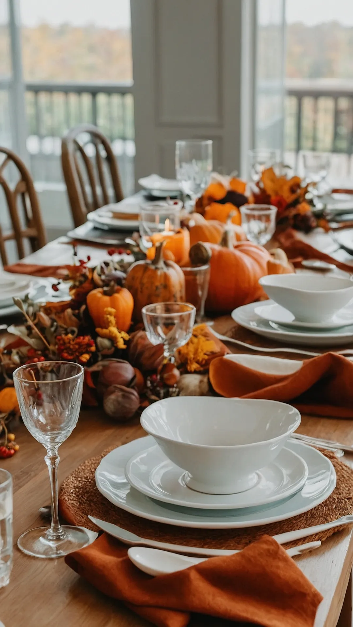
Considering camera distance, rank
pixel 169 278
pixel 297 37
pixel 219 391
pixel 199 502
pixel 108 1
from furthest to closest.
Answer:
pixel 297 37
pixel 108 1
pixel 169 278
pixel 219 391
pixel 199 502

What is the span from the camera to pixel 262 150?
12.2ft

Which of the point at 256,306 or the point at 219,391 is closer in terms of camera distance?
the point at 219,391

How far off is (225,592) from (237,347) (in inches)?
24.2

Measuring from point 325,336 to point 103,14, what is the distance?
458cm

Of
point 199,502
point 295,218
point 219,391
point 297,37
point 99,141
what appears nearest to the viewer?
point 199,502

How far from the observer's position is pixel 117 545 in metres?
0.60

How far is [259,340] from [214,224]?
508 mm

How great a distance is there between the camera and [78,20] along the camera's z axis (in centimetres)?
522

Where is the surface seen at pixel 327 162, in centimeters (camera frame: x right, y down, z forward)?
(46, -46, 214)

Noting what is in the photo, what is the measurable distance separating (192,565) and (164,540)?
7 cm

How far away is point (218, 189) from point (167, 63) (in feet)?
6.19

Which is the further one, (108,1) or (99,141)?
(108,1)

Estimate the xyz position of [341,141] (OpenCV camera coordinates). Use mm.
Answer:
(1405, -1472, 6062)

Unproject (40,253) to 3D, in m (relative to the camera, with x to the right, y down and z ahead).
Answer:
(-0.34, -0.15, 1.75)

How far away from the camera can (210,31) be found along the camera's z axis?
352 centimetres

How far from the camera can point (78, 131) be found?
2.59 metres

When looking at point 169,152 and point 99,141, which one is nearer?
point 99,141

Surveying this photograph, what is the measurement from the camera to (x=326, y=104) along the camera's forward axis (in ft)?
18.5

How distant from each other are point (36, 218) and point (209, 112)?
1.67 meters

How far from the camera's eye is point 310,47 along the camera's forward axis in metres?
6.92

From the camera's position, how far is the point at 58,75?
5.62m

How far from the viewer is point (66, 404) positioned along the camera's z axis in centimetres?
64
